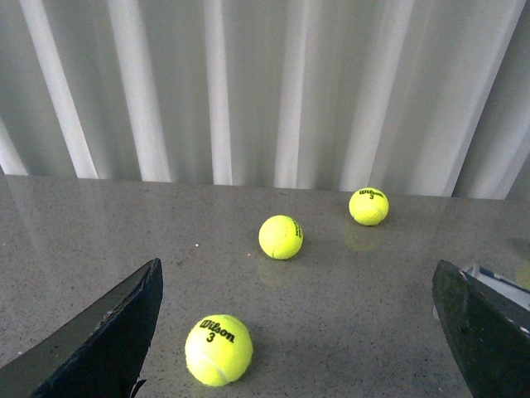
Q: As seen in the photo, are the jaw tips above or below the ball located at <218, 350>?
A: In the photo, the jaw tips are above the ball located at <218, 350>.
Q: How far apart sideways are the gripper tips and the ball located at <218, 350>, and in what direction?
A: 5.3 cm to the left, approximately.
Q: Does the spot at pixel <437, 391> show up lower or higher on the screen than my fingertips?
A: In the picture, the spot at pixel <437, 391> appears lower than the fingertips.
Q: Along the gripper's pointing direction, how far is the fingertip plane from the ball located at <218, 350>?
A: Approx. 12.3 cm.
